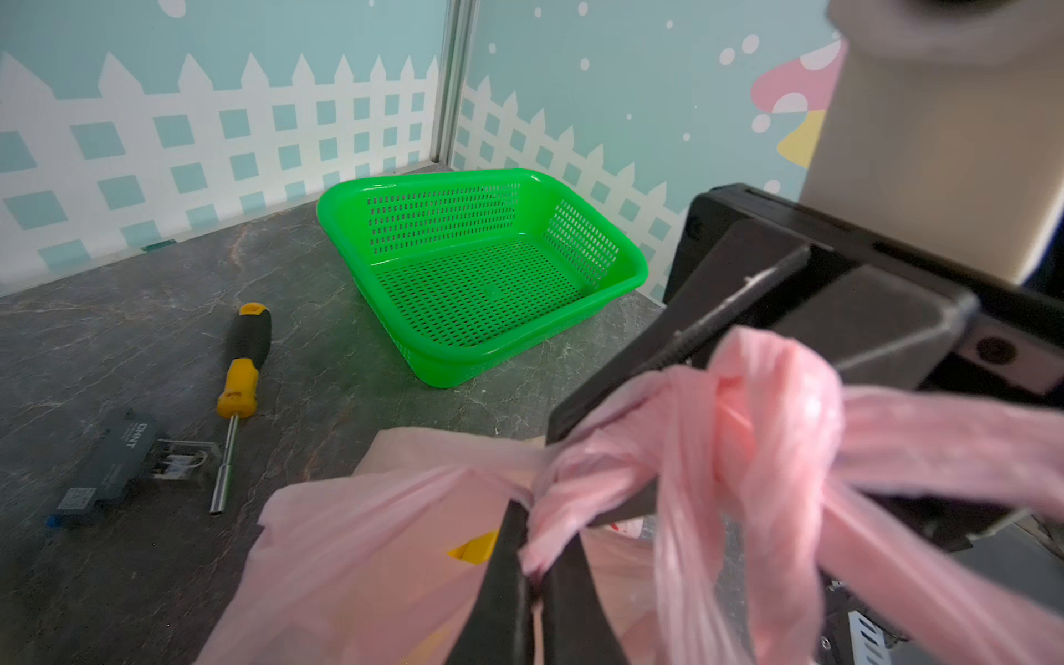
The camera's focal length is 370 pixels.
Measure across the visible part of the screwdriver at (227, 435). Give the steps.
True size ≈ 17.7 cm
Edges: (211, 513), (257, 302)
Apparent size = sqrt((257 - 211)^2 + (513 - 302)^2) = 216 px
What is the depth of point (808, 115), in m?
0.481
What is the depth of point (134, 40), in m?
0.342
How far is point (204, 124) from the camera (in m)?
0.420
